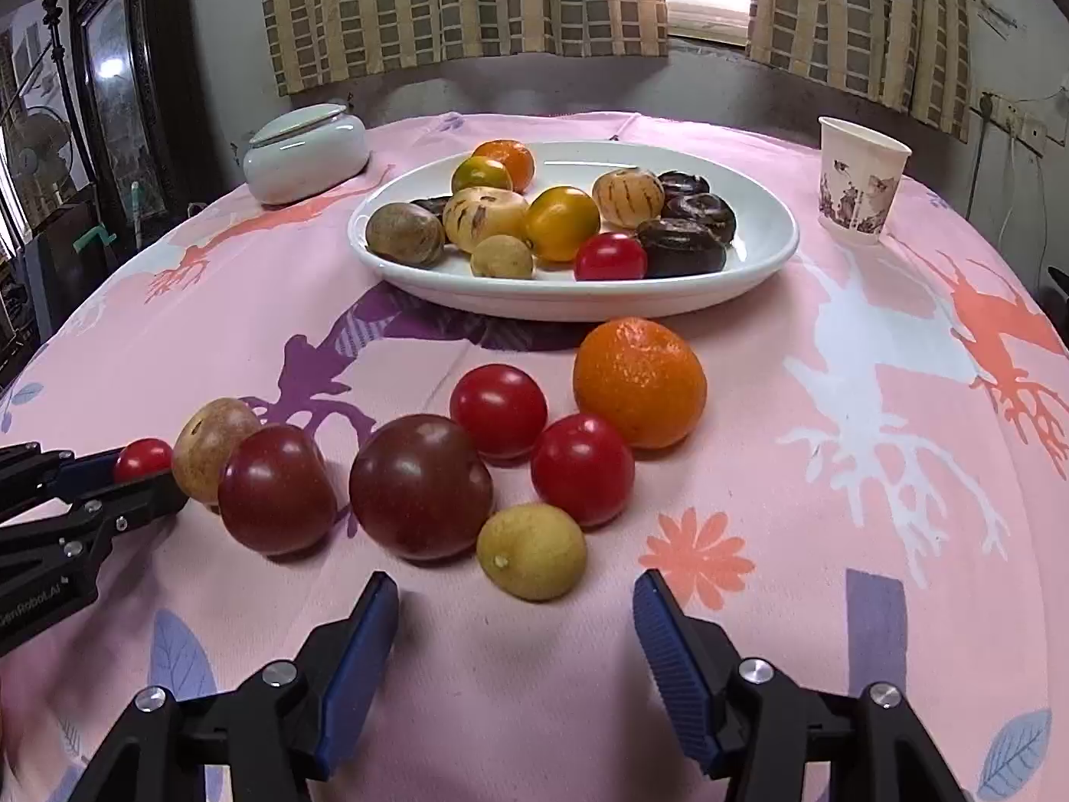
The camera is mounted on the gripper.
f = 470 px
- Fingers open to 2 in. Is the small tan-yellow fruit @ (531, 549) too wide for them?
- No
- Does moving the small tan fruit @ (501, 255) to where the small tan-yellow fruit @ (531, 549) is mean moving it farther from the camera or closer to the camera?
- Closer
- Does the red tomato @ (582, 469) have to move farther from or closer to the camera to get to the small tan fruit @ (501, 255)?
- Farther
- Using the wrist camera's axes, express the position of the orange @ (637, 373) relative to the small tan-yellow fruit @ (531, 549) as left/right, up/down and forward/back distances.
- Right 1.3 in / up 1.8 in / forward 0.9 in
- is the small tan fruit @ (501, 255) down or up from the small tan-yellow fruit @ (531, 549) in the photo? one word answer
- Up
